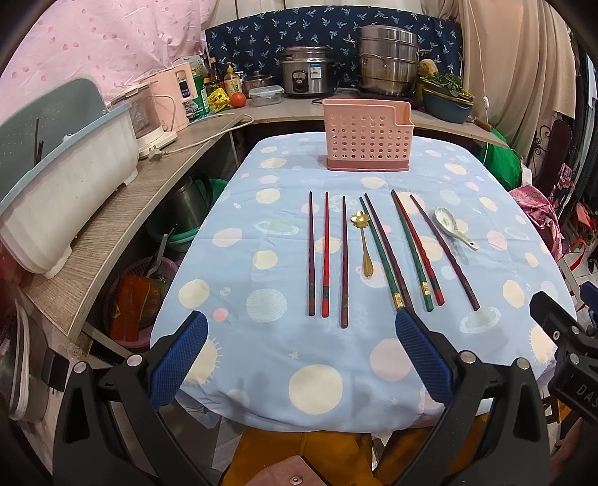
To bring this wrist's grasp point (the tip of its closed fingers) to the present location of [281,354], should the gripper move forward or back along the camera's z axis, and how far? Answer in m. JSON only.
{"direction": "forward", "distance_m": 0.088}

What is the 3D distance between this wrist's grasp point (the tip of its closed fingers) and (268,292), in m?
0.152

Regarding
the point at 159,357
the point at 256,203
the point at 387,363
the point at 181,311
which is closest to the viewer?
the point at 159,357

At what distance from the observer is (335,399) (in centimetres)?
18.2

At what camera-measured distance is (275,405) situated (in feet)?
0.599

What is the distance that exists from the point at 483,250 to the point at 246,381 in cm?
37.7

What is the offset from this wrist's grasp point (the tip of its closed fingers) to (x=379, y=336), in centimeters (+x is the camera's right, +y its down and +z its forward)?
(8.6, 6.6, 9.1)

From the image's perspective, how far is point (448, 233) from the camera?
30.6 centimetres

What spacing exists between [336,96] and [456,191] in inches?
32.27

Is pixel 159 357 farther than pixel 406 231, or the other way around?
pixel 406 231

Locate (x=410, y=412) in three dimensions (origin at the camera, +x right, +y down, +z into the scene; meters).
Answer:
(0.107, 0.164, 0.157)

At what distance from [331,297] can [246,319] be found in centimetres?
10.3

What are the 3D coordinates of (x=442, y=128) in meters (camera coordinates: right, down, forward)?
(0.509, -0.408, 0.629)

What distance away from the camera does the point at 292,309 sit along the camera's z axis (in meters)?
0.257

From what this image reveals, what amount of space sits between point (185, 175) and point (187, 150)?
178 millimetres

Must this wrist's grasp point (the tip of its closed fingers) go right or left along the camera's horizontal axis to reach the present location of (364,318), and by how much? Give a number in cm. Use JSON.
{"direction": "right", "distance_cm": 7.3}

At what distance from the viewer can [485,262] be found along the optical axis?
26.2 cm

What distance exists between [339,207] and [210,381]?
317mm

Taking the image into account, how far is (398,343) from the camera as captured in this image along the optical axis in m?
0.213

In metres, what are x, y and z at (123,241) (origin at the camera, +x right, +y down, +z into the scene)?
(-0.272, -0.001, 0.278)

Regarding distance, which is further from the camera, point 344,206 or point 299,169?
point 299,169

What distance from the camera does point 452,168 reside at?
45.7 centimetres

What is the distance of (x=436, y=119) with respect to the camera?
2.267 feet

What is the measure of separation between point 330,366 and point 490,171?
111.0cm

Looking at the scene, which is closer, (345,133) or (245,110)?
(345,133)

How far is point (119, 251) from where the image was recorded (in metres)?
0.269

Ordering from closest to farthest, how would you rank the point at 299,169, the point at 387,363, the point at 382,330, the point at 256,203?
the point at 387,363 → the point at 382,330 → the point at 256,203 → the point at 299,169
